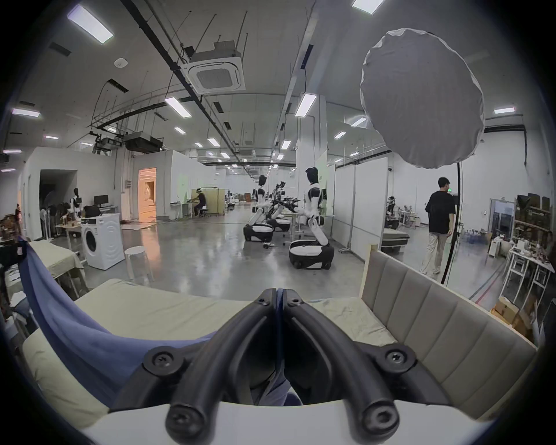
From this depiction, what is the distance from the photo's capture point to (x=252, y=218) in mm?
3930

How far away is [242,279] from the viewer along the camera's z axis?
2.184 meters

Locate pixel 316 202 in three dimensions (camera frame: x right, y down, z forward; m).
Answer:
(0.556, -0.295, 2.307)

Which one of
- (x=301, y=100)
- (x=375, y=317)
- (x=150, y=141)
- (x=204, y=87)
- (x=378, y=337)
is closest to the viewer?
(x=378, y=337)

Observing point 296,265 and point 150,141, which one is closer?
point 296,265

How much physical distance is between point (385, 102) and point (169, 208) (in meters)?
7.760

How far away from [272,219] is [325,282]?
3.220 m

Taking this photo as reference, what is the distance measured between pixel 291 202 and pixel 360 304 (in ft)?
5.843

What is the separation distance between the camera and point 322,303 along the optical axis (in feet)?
3.078

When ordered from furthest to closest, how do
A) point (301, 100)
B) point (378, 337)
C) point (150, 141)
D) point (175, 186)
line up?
point (175, 186)
point (150, 141)
point (301, 100)
point (378, 337)

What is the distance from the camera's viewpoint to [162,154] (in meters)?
5.787

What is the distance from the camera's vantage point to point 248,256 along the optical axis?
3.039 meters

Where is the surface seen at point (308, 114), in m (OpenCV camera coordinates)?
(1.195, -4.226, 5.519)

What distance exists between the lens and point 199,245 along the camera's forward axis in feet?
11.593

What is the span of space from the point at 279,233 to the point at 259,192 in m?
1.515

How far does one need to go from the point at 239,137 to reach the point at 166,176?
14.513 feet

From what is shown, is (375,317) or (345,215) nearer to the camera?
(375,317)

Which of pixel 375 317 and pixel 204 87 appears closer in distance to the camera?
pixel 375 317

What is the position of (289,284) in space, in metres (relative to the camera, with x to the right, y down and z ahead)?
(0.152, 0.806, 2.057)

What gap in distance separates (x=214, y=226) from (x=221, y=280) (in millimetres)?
3825

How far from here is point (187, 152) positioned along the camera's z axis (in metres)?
7.245

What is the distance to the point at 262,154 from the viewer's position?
27.275ft

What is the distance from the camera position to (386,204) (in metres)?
2.138
